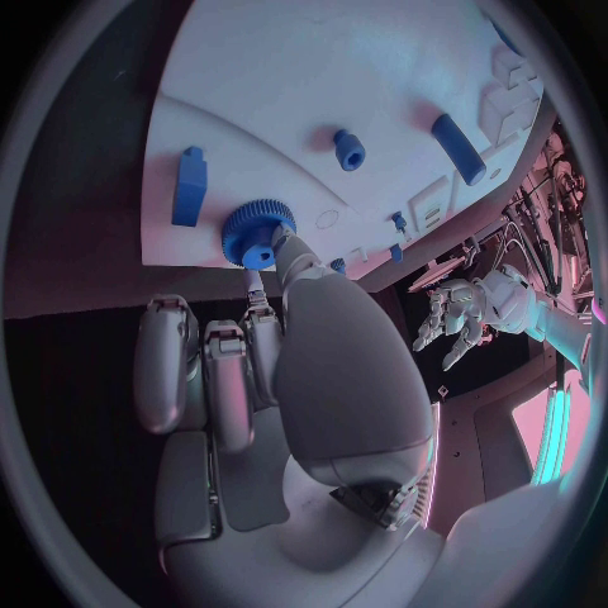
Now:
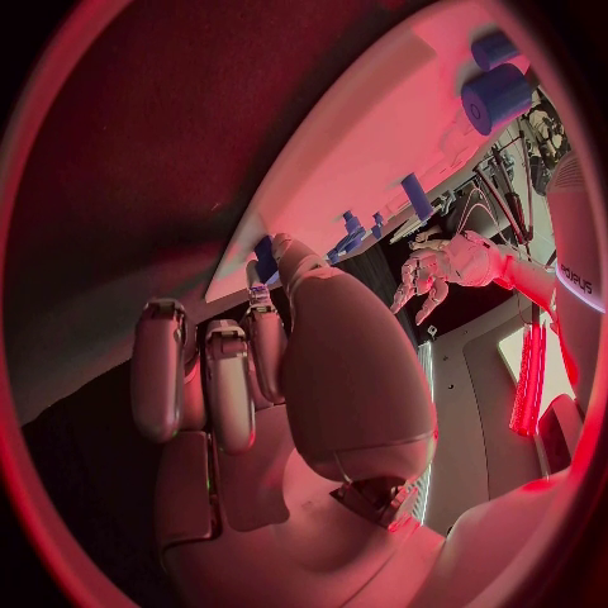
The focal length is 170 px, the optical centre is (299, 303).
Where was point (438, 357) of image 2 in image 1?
[447, 421]
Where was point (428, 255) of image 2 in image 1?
[461, 287]
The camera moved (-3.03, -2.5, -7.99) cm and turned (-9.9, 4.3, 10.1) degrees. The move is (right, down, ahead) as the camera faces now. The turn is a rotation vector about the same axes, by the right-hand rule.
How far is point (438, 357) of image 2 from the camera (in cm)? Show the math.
Match in image 1: (447, 421)
Lens distortion: too large to triangulate
Depth by eye ≈ 191.2 cm
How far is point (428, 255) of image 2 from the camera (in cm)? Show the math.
Match in image 1: (461, 287)
Lens distortion: too large to triangulate
Depth by eye ≈ 31.1 cm
